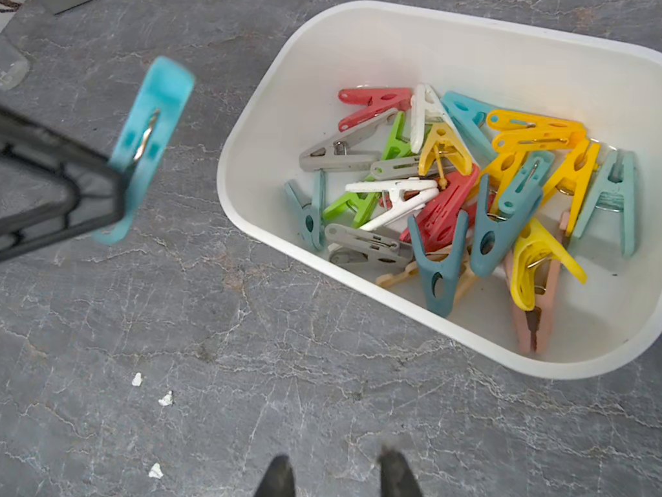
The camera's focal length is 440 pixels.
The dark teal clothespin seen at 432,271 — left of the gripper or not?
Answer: Nope.
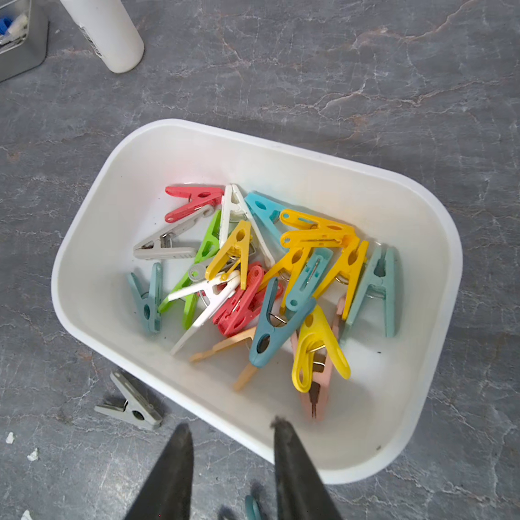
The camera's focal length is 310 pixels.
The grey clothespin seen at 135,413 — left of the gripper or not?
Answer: Yep.
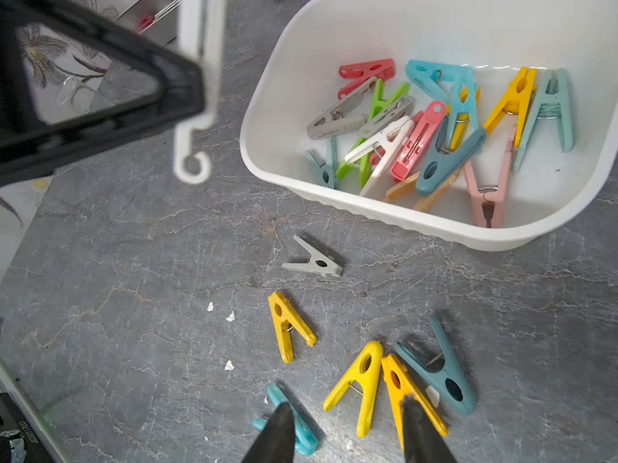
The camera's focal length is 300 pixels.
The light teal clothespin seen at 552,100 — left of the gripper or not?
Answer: Nope.
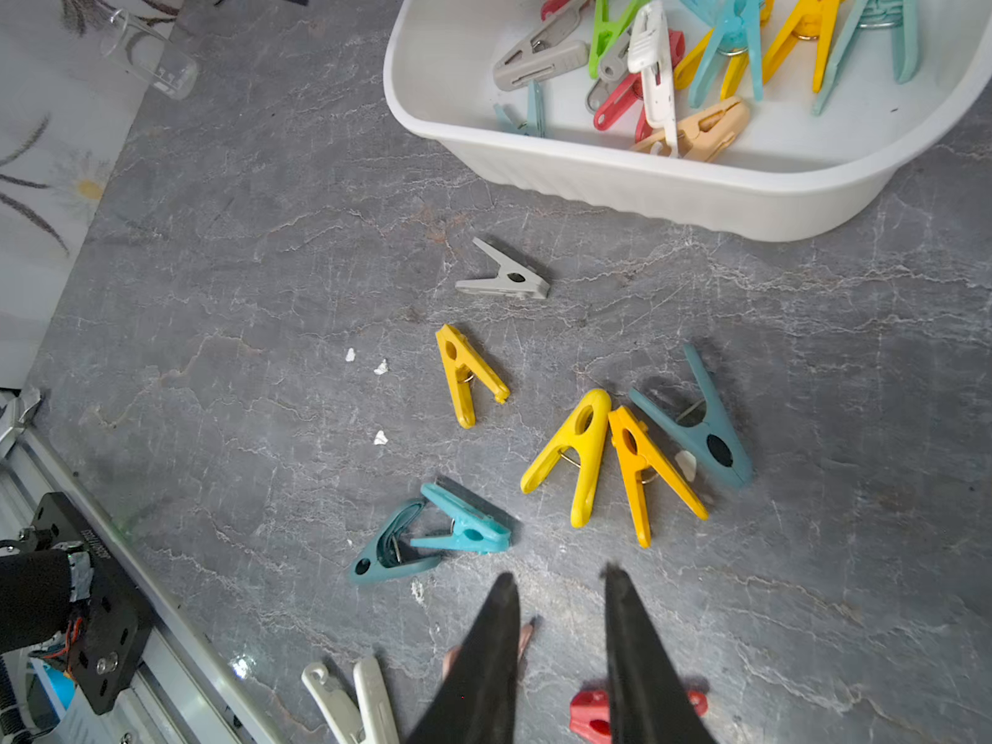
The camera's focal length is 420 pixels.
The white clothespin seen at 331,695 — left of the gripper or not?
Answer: Yep.
